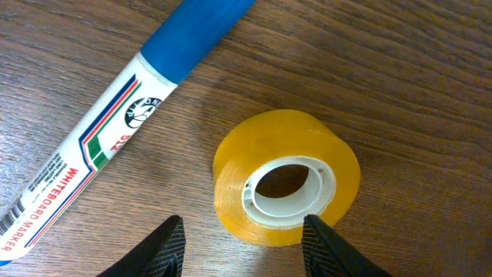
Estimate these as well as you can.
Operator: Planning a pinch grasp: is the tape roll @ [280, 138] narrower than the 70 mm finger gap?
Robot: Yes.
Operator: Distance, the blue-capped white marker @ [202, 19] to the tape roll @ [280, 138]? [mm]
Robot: It's about 44 mm.
